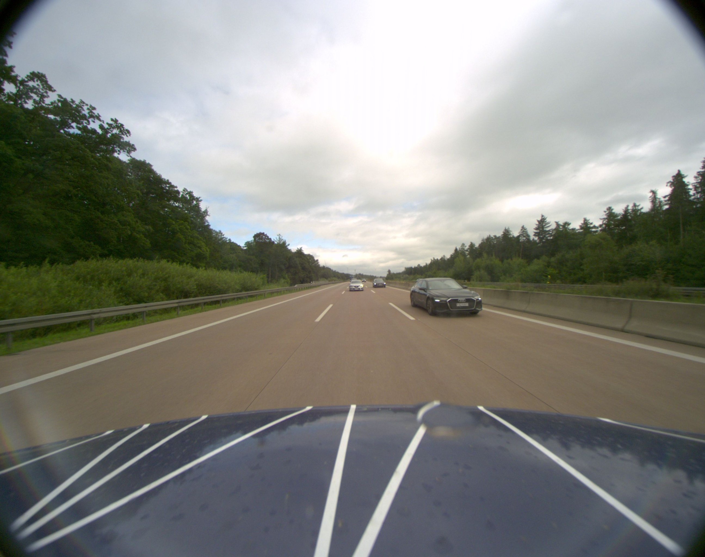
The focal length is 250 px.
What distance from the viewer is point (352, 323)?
9288mm

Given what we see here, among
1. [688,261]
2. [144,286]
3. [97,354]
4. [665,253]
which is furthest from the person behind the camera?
[665,253]

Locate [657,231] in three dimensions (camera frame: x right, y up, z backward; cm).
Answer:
(7724, 1269, -6300)

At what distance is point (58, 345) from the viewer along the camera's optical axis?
7026 millimetres

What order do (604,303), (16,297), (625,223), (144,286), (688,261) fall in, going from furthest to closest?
(625,223) → (688,261) → (144,286) → (16,297) → (604,303)

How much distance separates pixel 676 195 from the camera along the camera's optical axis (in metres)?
54.1

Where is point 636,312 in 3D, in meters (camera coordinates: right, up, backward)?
(6.81, -0.76, -5.98)

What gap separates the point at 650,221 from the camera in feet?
209

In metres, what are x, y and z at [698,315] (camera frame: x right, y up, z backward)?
(6.83, -0.68, -4.91)

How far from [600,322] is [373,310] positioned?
8150mm

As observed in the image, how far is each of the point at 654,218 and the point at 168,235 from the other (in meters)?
110

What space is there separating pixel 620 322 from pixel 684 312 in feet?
4.22

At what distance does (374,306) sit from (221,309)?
938 centimetres

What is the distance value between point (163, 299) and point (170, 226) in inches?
1200

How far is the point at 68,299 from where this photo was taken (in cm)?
1151

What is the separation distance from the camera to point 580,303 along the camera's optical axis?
751 centimetres

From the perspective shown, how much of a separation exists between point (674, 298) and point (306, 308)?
13.9 m

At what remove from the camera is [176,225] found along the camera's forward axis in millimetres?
38461

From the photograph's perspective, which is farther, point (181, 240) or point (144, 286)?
point (181, 240)

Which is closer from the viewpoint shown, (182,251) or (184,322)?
(184,322)

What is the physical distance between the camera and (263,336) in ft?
24.7

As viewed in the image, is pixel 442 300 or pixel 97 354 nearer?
pixel 97 354

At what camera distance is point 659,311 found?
554 centimetres
